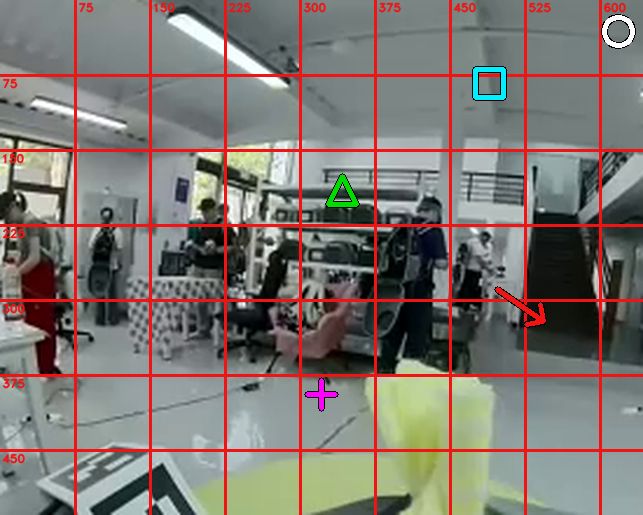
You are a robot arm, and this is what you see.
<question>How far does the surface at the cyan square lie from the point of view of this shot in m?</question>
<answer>2.59</answer>
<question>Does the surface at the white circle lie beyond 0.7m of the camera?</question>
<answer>Yep.</answer>
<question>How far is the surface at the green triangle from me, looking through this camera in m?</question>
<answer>3.73</answer>
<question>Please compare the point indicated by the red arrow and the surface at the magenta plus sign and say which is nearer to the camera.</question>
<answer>surface at the magenta plus sign</answer>
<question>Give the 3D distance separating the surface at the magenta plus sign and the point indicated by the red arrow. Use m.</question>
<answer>3.72</answer>
